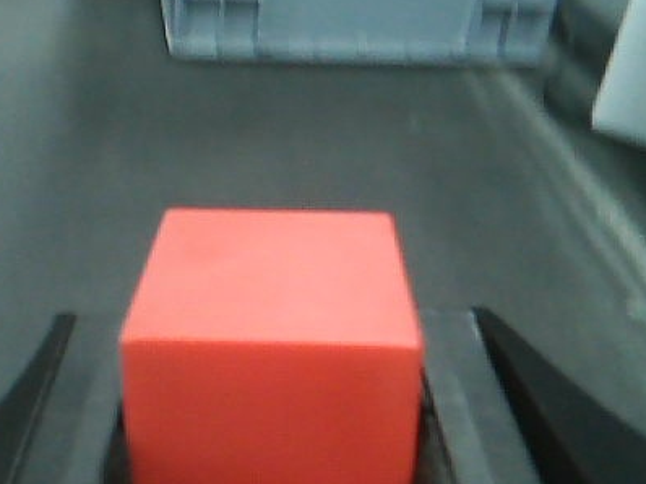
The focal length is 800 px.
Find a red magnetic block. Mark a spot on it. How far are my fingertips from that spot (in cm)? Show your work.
Where the fingertips would meet: at (264, 345), depth ≈ 12.0 cm
Red magnetic block: at (271, 335), depth ≈ 8.7 cm
Ahead = object depth - fingertip depth = 8.7 - 12.0 = -3.3 cm
Right of the fingertips ≈ 0.1 cm
Down from the fingertips ≈ -0.9 cm
Distance = √(ahead² + right² + down²) = √((-3.3)² + 0.1² + (-0.9)²) = 3.4 cm
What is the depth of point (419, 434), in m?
0.121
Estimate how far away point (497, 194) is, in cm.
61.3
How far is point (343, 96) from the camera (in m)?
0.741
